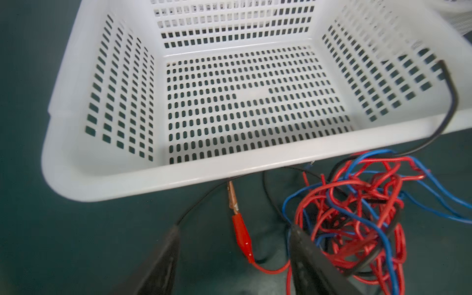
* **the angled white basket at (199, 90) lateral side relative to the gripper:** Left.
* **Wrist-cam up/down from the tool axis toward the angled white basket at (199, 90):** Up.
